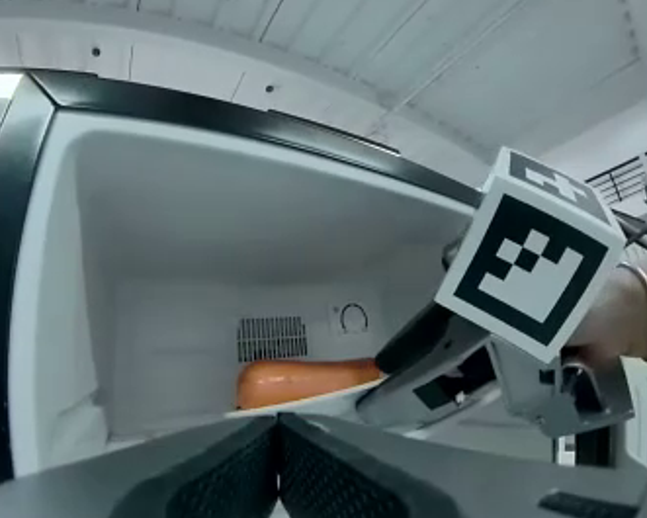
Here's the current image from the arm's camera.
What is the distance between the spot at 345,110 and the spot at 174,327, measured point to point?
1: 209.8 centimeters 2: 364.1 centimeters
1: 209.8 centimeters

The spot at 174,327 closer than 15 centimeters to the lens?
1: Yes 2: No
2: No

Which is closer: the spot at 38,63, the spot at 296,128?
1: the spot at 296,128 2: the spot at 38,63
1: the spot at 296,128

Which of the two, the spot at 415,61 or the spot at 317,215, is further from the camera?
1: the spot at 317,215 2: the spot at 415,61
2: the spot at 415,61

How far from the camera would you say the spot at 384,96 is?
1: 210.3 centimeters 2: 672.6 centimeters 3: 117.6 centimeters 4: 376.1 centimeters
1: 210.3 centimeters

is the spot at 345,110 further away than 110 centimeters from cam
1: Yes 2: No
1: Yes

